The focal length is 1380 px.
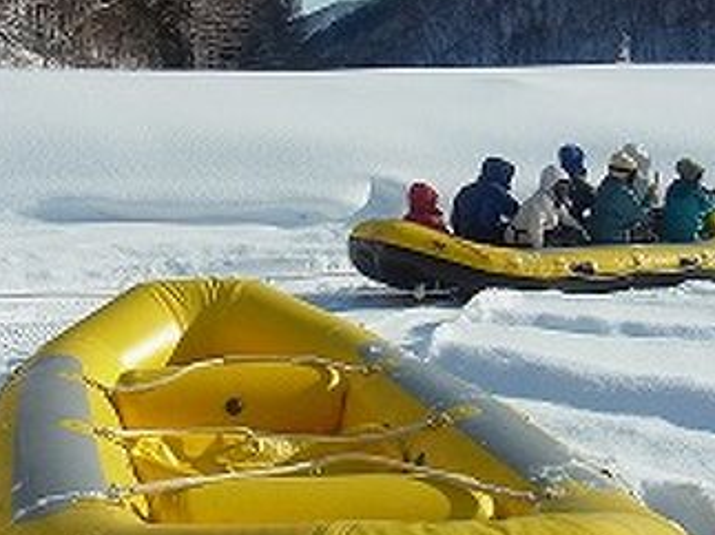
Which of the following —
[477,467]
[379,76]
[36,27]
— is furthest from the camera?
[36,27]

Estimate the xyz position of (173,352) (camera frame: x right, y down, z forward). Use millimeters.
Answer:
(-742, 344, 5552)

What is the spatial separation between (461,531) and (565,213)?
768 centimetres

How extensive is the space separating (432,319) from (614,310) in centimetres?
108

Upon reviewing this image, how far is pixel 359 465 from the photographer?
14.6 ft

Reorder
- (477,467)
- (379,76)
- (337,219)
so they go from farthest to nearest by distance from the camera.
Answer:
(379,76)
(337,219)
(477,467)

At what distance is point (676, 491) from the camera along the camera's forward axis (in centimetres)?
441

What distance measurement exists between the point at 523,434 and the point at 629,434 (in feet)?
4.98

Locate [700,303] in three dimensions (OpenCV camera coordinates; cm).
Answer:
(219, 23, 900)

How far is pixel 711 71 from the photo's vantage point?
20684mm

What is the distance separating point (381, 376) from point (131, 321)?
1180mm

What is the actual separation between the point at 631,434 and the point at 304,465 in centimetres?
177

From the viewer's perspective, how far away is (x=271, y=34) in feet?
229

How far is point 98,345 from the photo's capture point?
5043mm

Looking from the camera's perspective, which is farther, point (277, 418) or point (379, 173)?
point (379, 173)

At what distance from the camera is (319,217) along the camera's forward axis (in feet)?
46.6

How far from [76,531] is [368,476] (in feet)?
3.42

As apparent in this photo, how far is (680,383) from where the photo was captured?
5.93 m

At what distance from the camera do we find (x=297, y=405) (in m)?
5.02

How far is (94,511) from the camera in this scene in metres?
3.10

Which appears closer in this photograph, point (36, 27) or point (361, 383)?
point (361, 383)

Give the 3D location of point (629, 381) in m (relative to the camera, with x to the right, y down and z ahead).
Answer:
(1.16, 0.49, 6.02)
